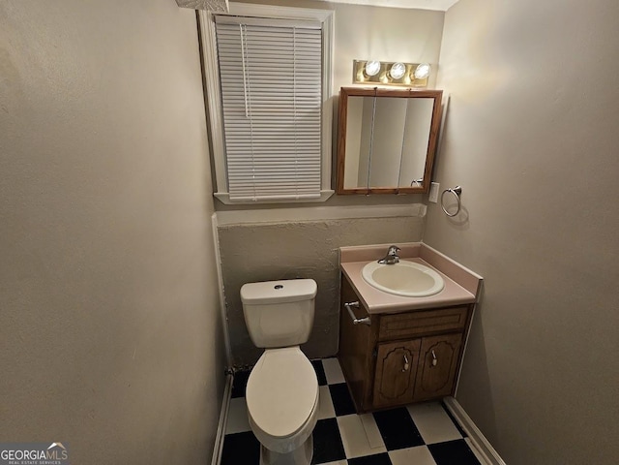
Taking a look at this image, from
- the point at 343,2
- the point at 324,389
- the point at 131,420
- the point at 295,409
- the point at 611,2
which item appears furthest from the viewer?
the point at 324,389

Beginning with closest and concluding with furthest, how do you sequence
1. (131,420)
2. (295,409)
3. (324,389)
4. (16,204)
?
(16,204)
(131,420)
(295,409)
(324,389)

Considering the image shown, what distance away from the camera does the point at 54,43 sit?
0.41 m

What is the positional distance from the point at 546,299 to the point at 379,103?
121cm

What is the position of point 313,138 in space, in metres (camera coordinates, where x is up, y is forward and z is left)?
(0.54, 1.53, -0.02)

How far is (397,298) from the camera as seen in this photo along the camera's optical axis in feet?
4.31

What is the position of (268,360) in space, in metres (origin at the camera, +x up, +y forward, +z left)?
(-0.69, 1.43, 0.22)

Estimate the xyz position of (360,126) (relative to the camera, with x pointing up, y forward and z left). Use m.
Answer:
(0.61, 1.53, -0.29)

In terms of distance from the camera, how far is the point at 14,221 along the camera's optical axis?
33 cm

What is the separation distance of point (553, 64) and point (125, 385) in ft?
5.17

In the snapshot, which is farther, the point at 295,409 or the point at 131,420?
the point at 295,409

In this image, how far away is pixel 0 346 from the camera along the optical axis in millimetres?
307

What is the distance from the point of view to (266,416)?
3.66 ft

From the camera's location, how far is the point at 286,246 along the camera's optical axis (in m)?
1.67

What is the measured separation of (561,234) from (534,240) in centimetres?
10

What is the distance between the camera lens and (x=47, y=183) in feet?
1.26

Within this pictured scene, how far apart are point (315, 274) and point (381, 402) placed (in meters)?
0.80

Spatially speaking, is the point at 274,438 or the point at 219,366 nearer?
the point at 274,438

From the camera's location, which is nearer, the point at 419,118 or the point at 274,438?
the point at 274,438

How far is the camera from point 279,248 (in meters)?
1.67

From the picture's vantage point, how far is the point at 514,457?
118 centimetres

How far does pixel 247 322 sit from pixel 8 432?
124cm

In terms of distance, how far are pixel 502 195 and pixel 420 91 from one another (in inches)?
28.4
